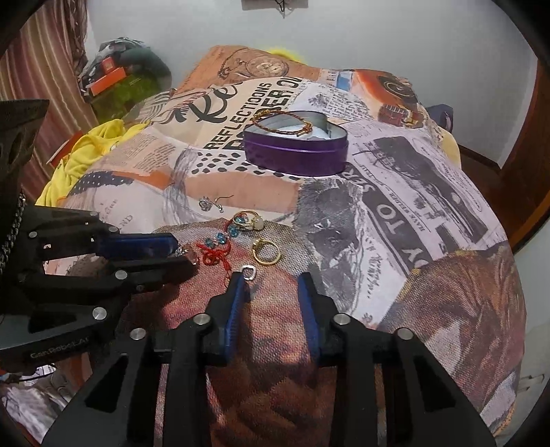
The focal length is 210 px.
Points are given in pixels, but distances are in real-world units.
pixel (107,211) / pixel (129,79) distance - 161 centimetres
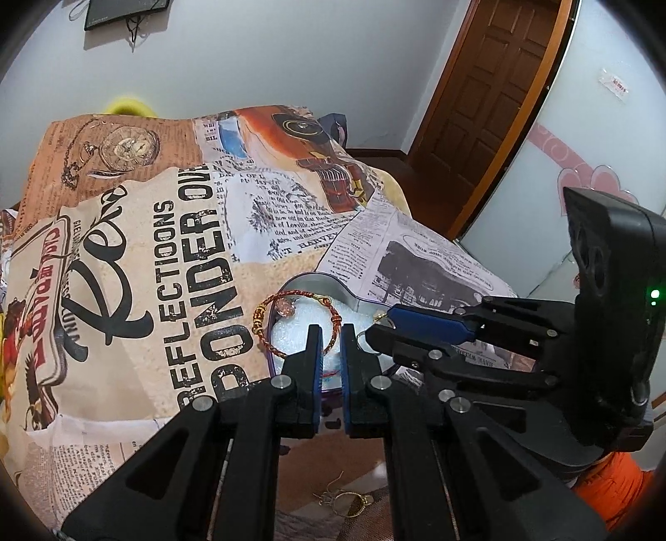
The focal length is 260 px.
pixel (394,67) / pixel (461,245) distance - 129 centimetres
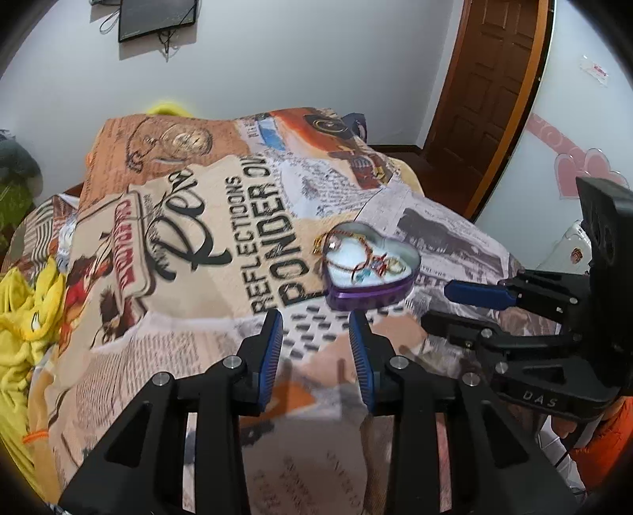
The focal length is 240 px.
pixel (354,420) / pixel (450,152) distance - 216 centimetres
